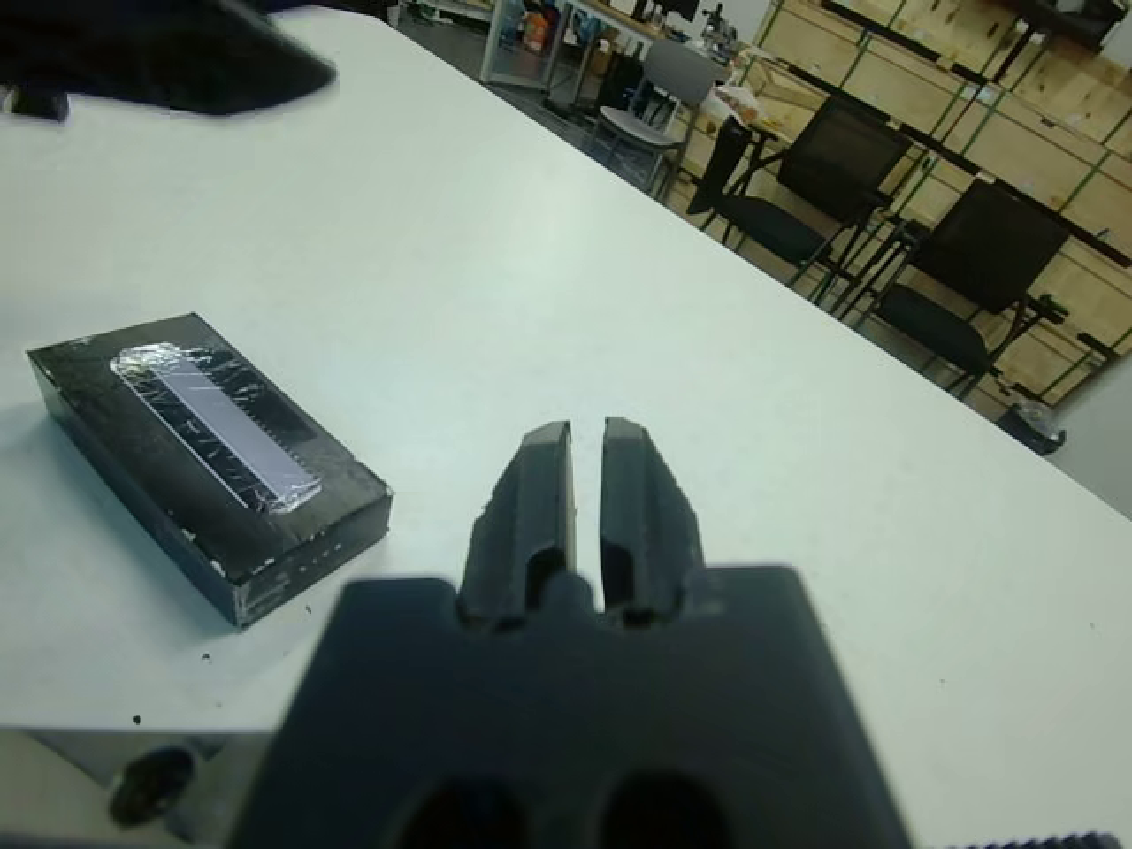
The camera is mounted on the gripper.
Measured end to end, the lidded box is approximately 5 in.
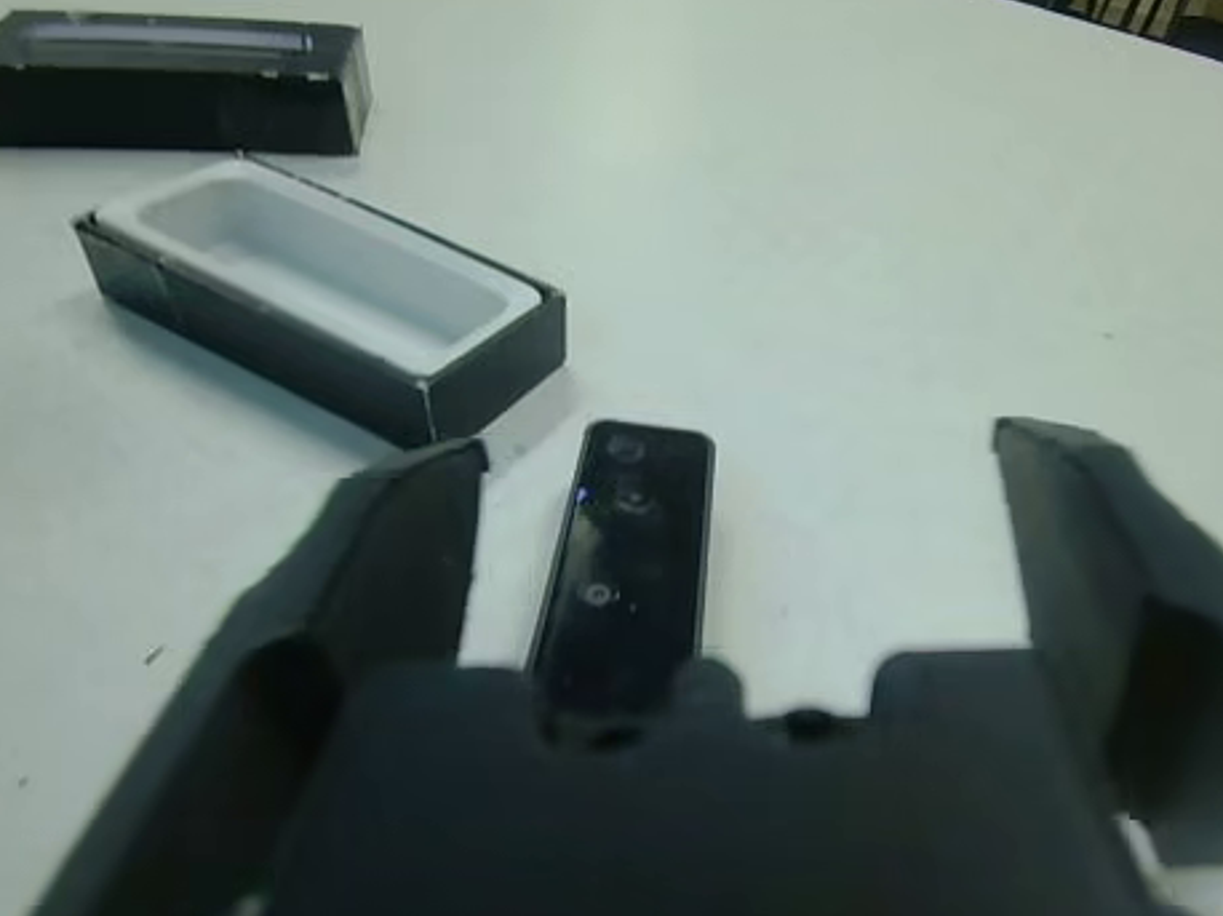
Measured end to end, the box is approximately 4 in.
